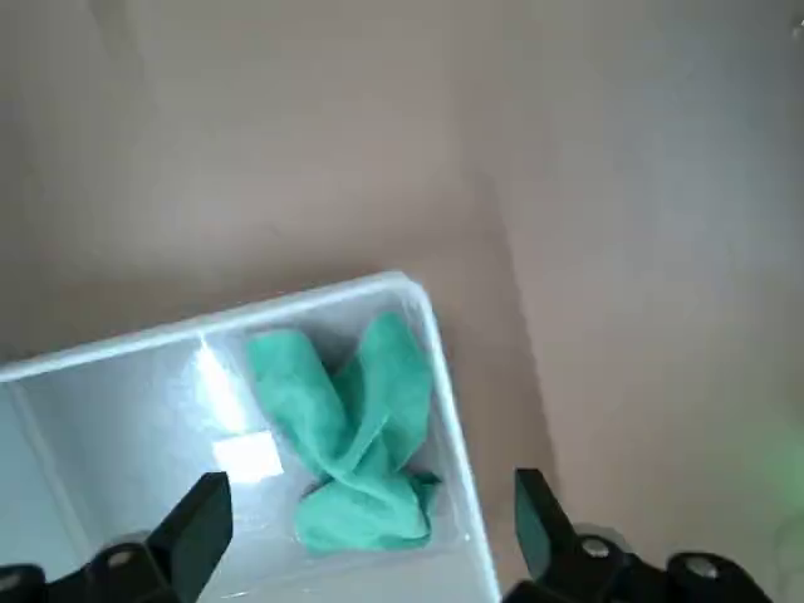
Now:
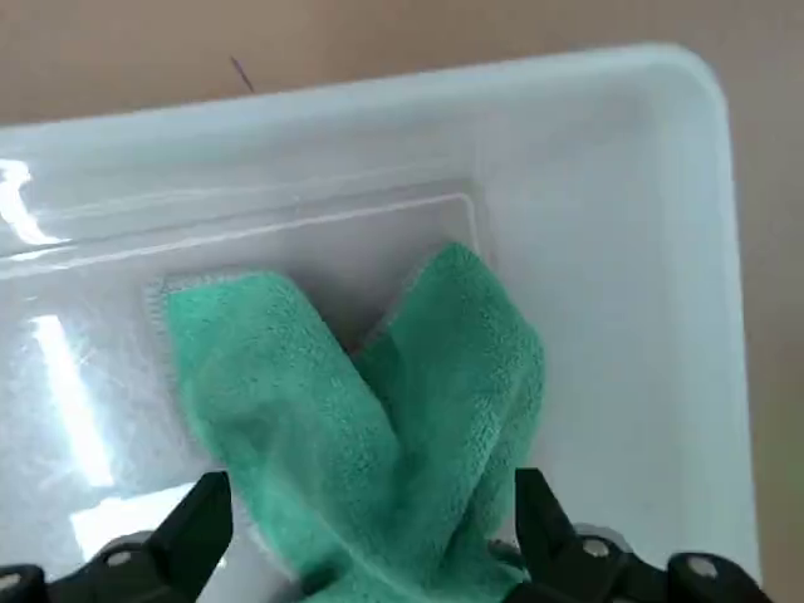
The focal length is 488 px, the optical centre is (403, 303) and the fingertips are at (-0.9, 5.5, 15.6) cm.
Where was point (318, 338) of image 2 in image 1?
[313, 368]
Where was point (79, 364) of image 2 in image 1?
[225, 372]
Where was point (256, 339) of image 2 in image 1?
[285, 363]
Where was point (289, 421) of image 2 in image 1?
[297, 406]
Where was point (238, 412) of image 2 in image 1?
[277, 399]
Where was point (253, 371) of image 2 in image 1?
[284, 379]
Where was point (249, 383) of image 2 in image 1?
[282, 385]
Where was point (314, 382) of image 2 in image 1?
[311, 389]
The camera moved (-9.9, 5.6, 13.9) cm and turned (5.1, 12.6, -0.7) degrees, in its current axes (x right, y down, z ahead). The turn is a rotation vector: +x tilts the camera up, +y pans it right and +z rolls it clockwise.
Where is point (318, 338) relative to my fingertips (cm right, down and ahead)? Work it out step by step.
In image 1: (313, 368)
Lens distortion: small
Corrected for the turn = (313, 368) rotated by (-5.1, -12.6, 0.7) degrees = (192, 417)
Parallax in x = 192 - 318 = -126 px
Pixels from centre = 192 - 403 = -211 px
Depth = (focal length * move right - pixels from centre * move ahead) / parallax = (488 * (-9.9) - (-211) * 13.9) / (-126) = (-4831.2 - (-2932.9)) / (-126) = -1898.3 / (-126) = 15.1 cm
Right of the camera = (x - centre x) * depth / focal length = (318 - 403) * 15.1 / 488 = -2.6 cm
Down from the camera = (y - centre y) * depth / focal length = (338 - 303) * 15.1 / 488 = 1.1 cm
From the fingertips = (right, down, depth) - fingertips = (-2.6, 1.1, 15.1) - (-0.9, 5.5, 15.6) = (-1.7, -4.4, -0.5) cm
Between the fingers? no
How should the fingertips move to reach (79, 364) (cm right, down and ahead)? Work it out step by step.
In image 1: (225, 372)
Lens distortion: small
Corrected for the turn = (225, 372) rotated by (-5.1, -12.6, 0.7) degrees = (84, 425)
Parallax in y = 425 - 364 = 61 px
Pixels from centre = 425 - 303 = 122 px
Depth = (focal length * move down - pixels from centre * move ahead) / parallax = (488 * 5.6 - 122 * 13.9) / 61 = (2732.8 - 1695.8) / 61 = 1037 / 61 = 17.0 cm
Right of the camera ~ -11.5 cm
Down from the camera ~ 2.2 cm
From the fingertips = (right, down, depth) - fingertips = (-11.5, 2.2, 17.0) - (-0.9, 5.5, 15.6) = (-10.6, -3.3, 1.4) cm
Between the fingers? no
